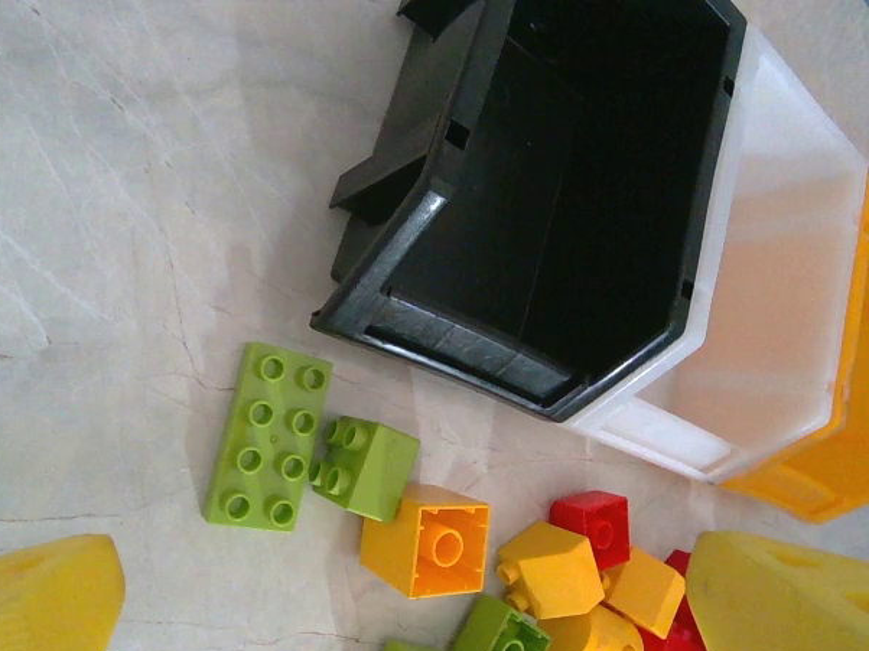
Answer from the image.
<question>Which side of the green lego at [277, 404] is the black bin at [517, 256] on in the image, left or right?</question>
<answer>Right.</answer>
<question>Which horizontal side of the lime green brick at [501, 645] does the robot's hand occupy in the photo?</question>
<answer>Left.</answer>
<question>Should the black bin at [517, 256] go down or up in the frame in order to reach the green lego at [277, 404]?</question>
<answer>Down.</answer>
